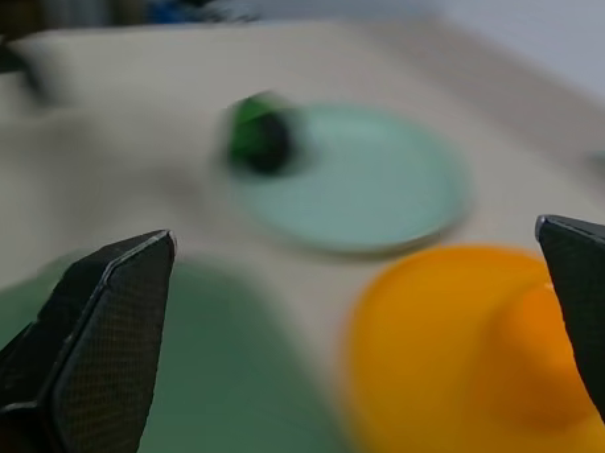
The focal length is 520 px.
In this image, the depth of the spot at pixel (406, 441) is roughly 247 millimetres.
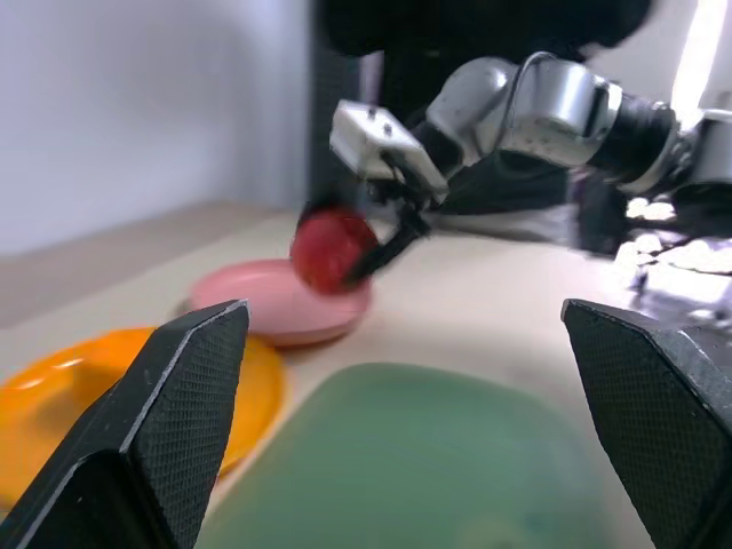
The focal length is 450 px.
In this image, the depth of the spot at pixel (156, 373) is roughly 66 millimetres.
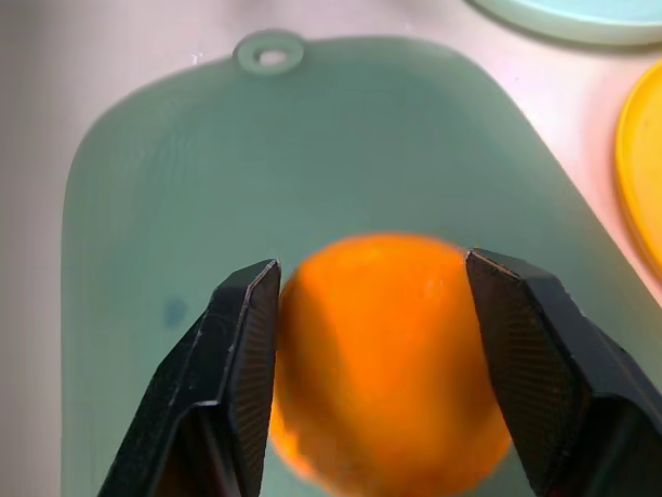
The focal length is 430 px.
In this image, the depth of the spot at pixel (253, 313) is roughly 77 millimetres.
